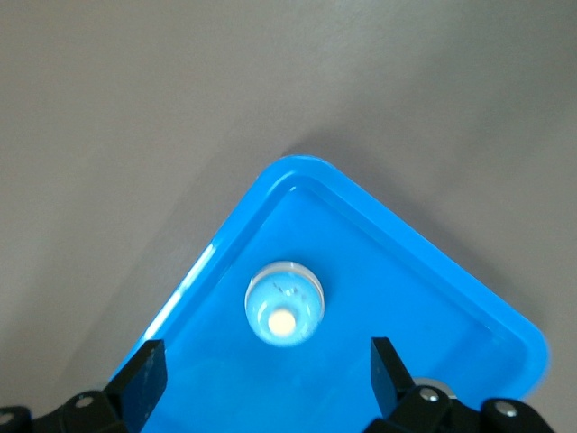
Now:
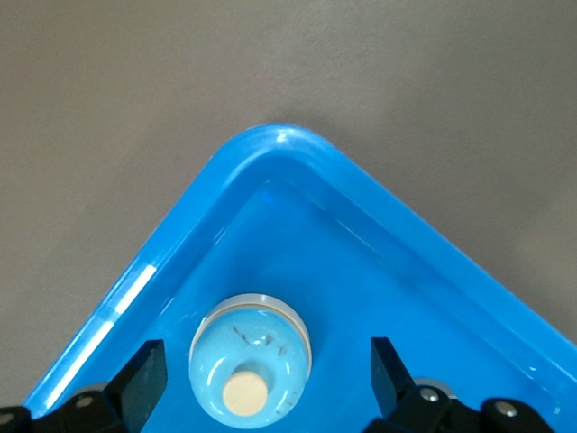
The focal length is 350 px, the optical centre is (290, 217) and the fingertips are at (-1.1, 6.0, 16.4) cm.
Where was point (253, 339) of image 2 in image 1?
[286, 290]
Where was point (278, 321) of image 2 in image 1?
[301, 280]
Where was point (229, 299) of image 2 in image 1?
[270, 264]
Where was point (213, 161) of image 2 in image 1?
[258, 180]
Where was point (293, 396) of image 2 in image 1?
[311, 326]
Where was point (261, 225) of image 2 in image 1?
[290, 216]
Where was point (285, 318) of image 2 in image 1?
[305, 278]
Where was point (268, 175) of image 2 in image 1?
[295, 185]
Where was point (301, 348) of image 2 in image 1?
[316, 296]
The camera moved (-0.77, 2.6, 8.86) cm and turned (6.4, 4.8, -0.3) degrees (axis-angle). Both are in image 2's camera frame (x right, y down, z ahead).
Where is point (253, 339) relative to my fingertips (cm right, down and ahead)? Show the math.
In image 1: (286, 290)
Lens distortion: small
Without the rotation = (286, 290) rotated by (-6.4, -4.8, 0.3) degrees = (255, 332)
Disparity in y = 332 - 339 = -7 px, too small to triangulate
Depth by eye: about 15.6 cm
Right of the camera = (x - centre x) * depth / focal length = (253 - 290) * 15.6 / 350 = -1.6 cm
Down from the camera = (y - centre y) * depth / focal length = (339 - 217) * 15.6 / 350 = 5.4 cm
From the fingertips = (right, down, depth) - fingertips = (-1.6, 5.4, 15.6) - (-1.1, 6.0, 16.4) = (-0.5, -0.6, -0.8) cm
Between the fingers? yes
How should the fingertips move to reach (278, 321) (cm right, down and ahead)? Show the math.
In image 1: (301, 280)
Lens distortion: small
Without the rotation = (301, 280) rotated by (-6.4, -4.8, 0.3) degrees = (271, 321)
Disparity in x = 271 - 278 = -7 px, too small to triangulate
Depth by eye: about 16.8 cm
Right of the camera = (x - centre x) * depth / focal length = (278 - 290) * 16.8 / 350 = -0.6 cm
Down from the camera = (y - centre y) * depth / focal length = (321 - 217) * 16.8 / 350 = 5.0 cm
From the fingertips = (right, down, depth) - fingertips = (-0.6, 5.0, 16.8) - (-1.1, 6.0, 16.4) = (0.5, -1.0, 0.4) cm
Between the fingers? maybe
